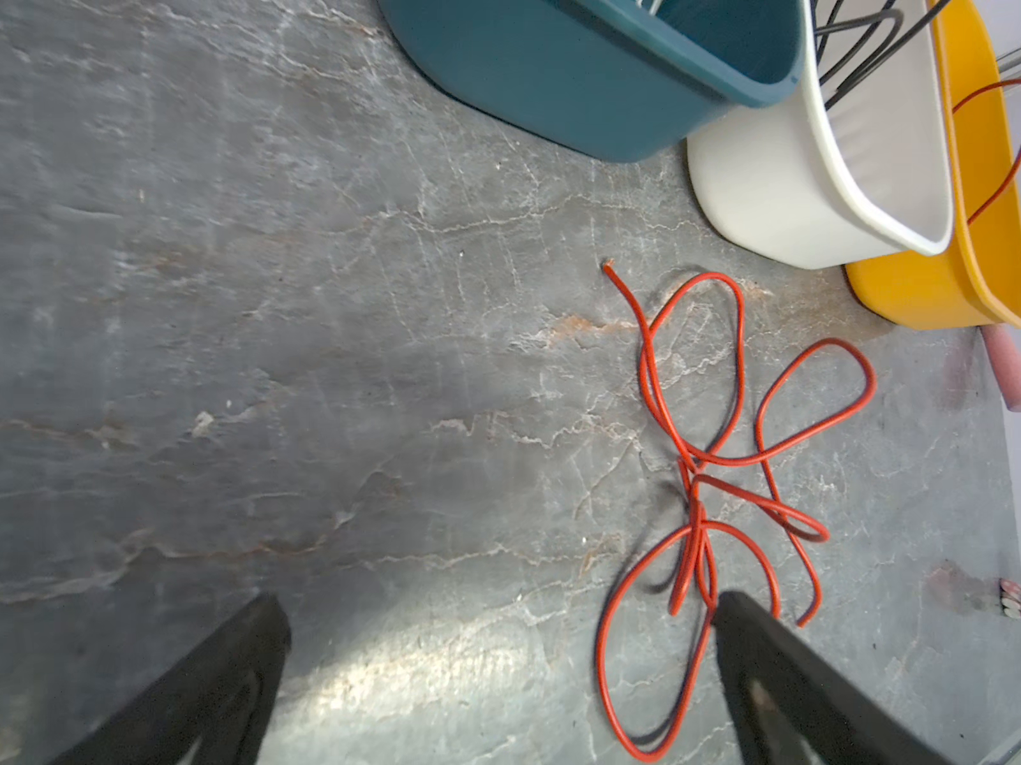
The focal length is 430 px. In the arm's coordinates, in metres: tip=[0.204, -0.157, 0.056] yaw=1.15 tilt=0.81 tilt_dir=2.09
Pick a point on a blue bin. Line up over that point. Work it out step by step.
Blue bin: pixel (608, 78)
Going straight down, the gripper lands at: (408, 575)
Offset right in the image ≈ 0.041 m
Offset up in the image ≈ 0.142 m
Image right, in the arm's axes = (cos(yaw), sin(yaw)) = (cos(1.15), sin(1.15)) = (0.408, 0.913)
Image up, in the arm's axes = (-sin(yaw), cos(yaw)) = (-0.913, 0.408)
Move = offset right × image right + offset up × image up = 0.041 × (0.408, 0.913) + 0.142 × (-0.913, 0.408) = (-0.113, 0.095) m
New position = tip + move = (0.204, -0.157) + (-0.113, 0.095) = (0.091, -0.062) m
Distance to move = √((-0.113)² + 0.095²) = 0.148 m
Already lined up (within 0.02 m)? 0.148 ≥ 0.02, so no
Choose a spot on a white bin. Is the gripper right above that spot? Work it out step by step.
White bin: pixel (821, 189)
Going straight down, the gripper lands at: (408, 575)
Offset right in the image ≈ 0.151 m
Offset up in the image ≈ 0.135 m
Image right, in the arm's axes = (cos(yaw), sin(yaw)) = (cos(1.15), sin(1.15)) = (0.408, 0.913)
Image up, in the arm's axes = (-sin(yaw), cos(yaw)) = (-0.913, 0.408)
Move = offset right × image right + offset up × image up = 0.151 × (0.408, 0.913) + 0.135 × (-0.913, 0.408) = (-0.062, 0.193) m
New position = tip + move = (0.204, -0.157) + (-0.062, 0.193) = (0.142, 0.036) m
Distance to move = √((-0.062)² + 0.193²) = 0.203 m
Lined up (within 0.02 m)? 0.203 ≥ 0.02, so no
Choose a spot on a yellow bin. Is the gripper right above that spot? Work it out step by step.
Yellow bin: pixel (961, 288)
Going straight down, the gripper lands at: (408, 575)
Offset right in the image ≈ 0.329 m
Offset up in the image ≈ 0.125 m
Image right, in the arm's axes = (cos(yaw), sin(yaw)) = (cos(1.15), sin(1.15)) = (0.408, 0.913)
Image up, in the arm's axes = (-sin(yaw), cos(yaw)) = (-0.913, 0.408)
Move = offset right × image right + offset up × image up = 0.329 × (0.408, 0.913) + 0.125 × (-0.913, 0.408) = (0.020, 0.351) m
New position = tip + move = (0.204, -0.157) + (0.020, 0.351) = (0.224, 0.194) m
Distance to move = √(0.020² + 0.351²) = 0.352 m
Lined up (within 0.02 m)? 0.352 ≥ 0.02, so no
